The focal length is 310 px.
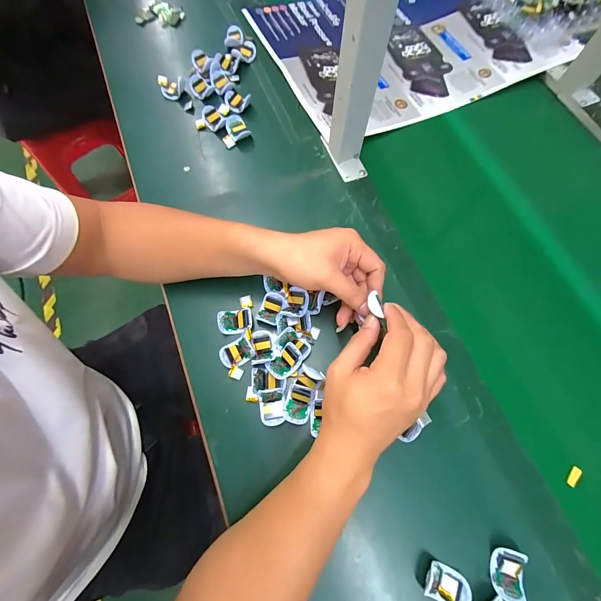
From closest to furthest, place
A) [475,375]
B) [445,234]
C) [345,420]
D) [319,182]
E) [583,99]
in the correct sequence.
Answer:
[345,420], [475,375], [319,182], [583,99], [445,234]

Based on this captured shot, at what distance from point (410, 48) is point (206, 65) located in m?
0.385

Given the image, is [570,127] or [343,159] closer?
[343,159]

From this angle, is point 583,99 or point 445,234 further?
point 445,234

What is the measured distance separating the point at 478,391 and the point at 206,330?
1.132 ft

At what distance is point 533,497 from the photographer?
318 millimetres

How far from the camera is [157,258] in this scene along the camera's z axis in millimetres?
363

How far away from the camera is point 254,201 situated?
0.498 m

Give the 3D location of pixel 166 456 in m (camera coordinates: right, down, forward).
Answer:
(-0.224, 0.260, 0.512)

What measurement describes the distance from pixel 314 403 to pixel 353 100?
375mm

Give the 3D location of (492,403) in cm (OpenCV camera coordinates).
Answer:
(22.6, 12.1, 36.0)

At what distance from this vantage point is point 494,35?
58.3 cm

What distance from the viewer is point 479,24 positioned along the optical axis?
0.598 meters

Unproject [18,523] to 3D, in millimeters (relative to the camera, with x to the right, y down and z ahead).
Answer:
(-207, 164, 225)

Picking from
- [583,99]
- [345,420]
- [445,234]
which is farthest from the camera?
[445,234]

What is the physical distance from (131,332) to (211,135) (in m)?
0.361

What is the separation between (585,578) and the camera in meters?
0.305

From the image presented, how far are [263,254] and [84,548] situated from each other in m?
0.373

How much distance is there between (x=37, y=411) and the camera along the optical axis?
27.0cm

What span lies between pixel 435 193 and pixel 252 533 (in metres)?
0.674

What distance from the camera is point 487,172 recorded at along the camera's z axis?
0.595 metres

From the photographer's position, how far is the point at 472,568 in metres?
0.311
